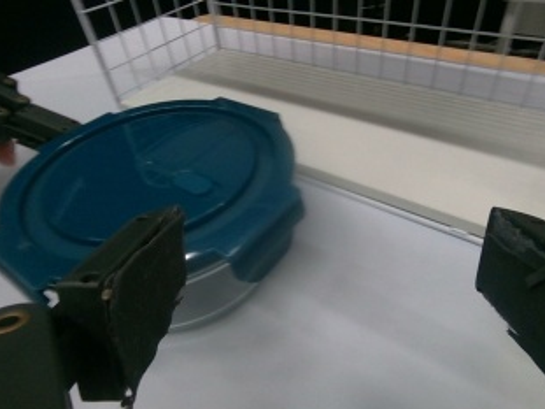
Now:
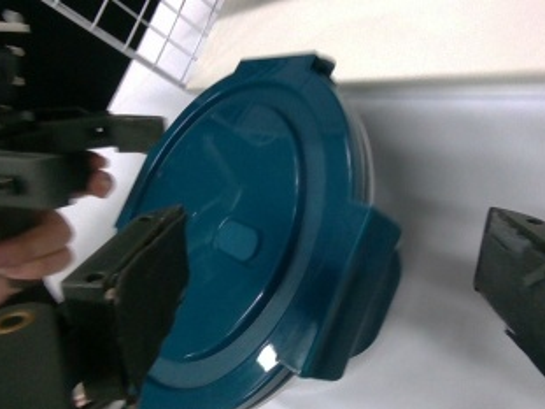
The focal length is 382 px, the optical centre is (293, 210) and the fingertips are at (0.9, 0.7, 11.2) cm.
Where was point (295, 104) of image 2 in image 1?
[256, 131]
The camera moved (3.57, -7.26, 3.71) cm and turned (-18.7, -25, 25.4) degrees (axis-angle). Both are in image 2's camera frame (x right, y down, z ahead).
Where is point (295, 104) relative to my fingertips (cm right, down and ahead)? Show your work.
Match in image 1: (256, 131)
Lens distortion: small
Without the rotation = (256, 131) rotated by (18.7, 25, -25.4) degrees = (362, -28)
Shift in y = -28 - 104 = -132 px
Pixels from centre = -28 - 210 = -238 px
Depth = (focal length * move down - pixels from centre * move ahead) / shift = (382 * (-7.26) - (-238) * 3.71) / (-132) = (-2773.32 - (-882.98)) / (-132) = -1890.34 / (-132) = 14.3 cm
Right of the camera = (x - centre x) * depth / focal length = (295 - 293) * 14.3 / 382 = 0.1 cm
Down from the camera = (y - centre y) * depth / focal length = (104 - 210) * 14.3 / 382 = -4.0 cm
Offset = (right, down, depth) - fingertips = (0.1, -4.0, 14.3) - (0.9, 0.7, 11.2) = (-0.8, -4.7, 3.1) cm
Between the fingers? no
